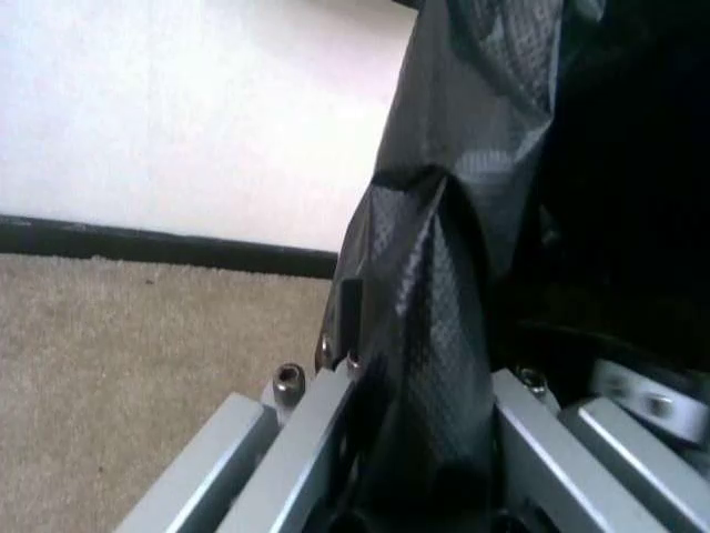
what depth is the point at x=291, y=342 at ~60.9cm.
How long would a straight line from the point at x=204, y=470 to the point at x=215, y=237 be? ~55.6cm.
Say which is nearer to the lens: the point at x=225, y=126 or the point at x=204, y=470. The point at x=204, y=470.
How far is it from the point at x=74, y=366 over to the point at x=225, y=126? ~30.6cm.
Between the point at x=44, y=410 and the point at x=411, y=363, which is further from where the shot was taken? The point at x=44, y=410.
how far apart the point at x=44, y=410 and the point at x=291, y=342 ~32.3cm.
